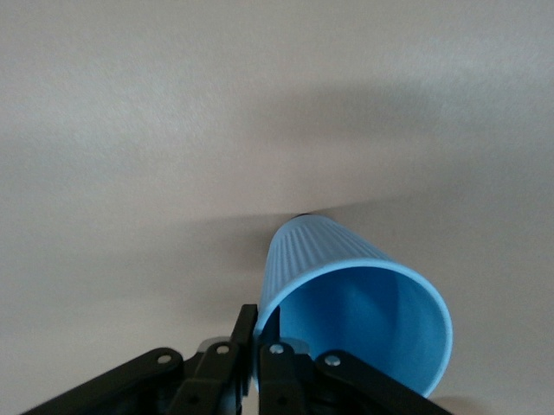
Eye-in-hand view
Input: Camera-to-spot at pixel column 317, row 70 range? Answer in a sentence.
Output: From the viewpoint of this photo, the spot at pixel column 317, row 70 is 20.9 centimetres away.
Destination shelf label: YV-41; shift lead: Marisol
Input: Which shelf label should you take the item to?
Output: YV-41
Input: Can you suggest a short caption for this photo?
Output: Blue cup at a gripper's fingertips
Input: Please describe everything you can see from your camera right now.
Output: A light blue cup with fine ridges on its outside is tilted so that its open end faces the lower right. Black gripper fingers with metal screws reach up from the bottom edge to the cup's rim. The background is a plain, pale grey surface with soft shadows, and nothing else is in view.
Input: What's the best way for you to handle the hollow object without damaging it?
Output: Pinch its rim gently; don't crush it
Input: From where this photo was taken, how far away is the blue cup @ column 355, row 314? Answer in a sentence.
Output: The distance between the lens and the blue cup @ column 355, row 314 is 21.4 centimetres.
